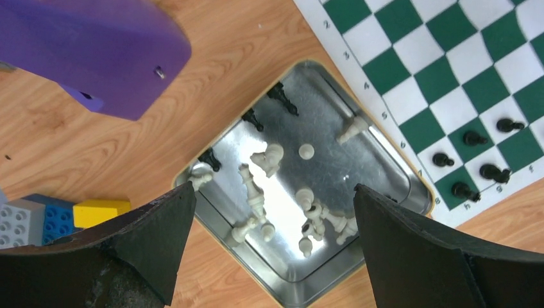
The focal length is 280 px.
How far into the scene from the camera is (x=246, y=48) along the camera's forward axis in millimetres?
289

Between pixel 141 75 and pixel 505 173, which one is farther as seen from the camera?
pixel 505 173

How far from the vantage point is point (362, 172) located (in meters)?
0.298

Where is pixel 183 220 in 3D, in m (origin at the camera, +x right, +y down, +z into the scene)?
(-0.044, 0.030, 0.129)

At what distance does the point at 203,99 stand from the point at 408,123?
220 millimetres

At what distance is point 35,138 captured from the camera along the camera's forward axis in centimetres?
31.6

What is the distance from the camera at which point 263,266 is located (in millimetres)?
310

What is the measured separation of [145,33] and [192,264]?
25.3 centimetres

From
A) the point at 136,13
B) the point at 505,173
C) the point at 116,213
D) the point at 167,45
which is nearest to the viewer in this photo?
the point at 136,13

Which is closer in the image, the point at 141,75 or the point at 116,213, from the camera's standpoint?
the point at 141,75

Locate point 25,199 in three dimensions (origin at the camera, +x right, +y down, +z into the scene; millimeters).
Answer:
(-283, 48, 310)

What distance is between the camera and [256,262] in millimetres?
303

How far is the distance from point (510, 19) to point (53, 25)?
37.9 centimetres

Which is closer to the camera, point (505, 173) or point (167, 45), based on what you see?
point (167, 45)

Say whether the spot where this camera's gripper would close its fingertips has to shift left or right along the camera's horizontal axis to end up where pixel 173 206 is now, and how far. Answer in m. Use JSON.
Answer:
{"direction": "left", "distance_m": 0.042}

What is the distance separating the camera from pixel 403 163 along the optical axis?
297mm

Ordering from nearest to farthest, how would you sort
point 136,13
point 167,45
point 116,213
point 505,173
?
point 136,13
point 167,45
point 505,173
point 116,213

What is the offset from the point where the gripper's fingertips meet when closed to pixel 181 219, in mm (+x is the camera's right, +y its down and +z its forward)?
(-43, 11, -22)

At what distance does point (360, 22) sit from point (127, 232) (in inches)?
11.15

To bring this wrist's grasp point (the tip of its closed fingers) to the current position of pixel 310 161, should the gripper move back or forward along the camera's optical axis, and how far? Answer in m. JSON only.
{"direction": "forward", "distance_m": 0.150}

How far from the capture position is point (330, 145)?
0.968 ft

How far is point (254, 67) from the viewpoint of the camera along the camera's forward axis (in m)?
0.292

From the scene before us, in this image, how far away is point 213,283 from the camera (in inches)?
13.09

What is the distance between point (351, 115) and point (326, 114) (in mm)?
26

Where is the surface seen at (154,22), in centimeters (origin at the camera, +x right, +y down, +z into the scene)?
(-10.3, -11.4, 23.3)

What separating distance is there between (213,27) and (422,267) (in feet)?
0.942

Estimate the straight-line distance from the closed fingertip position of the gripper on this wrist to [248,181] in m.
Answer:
0.151
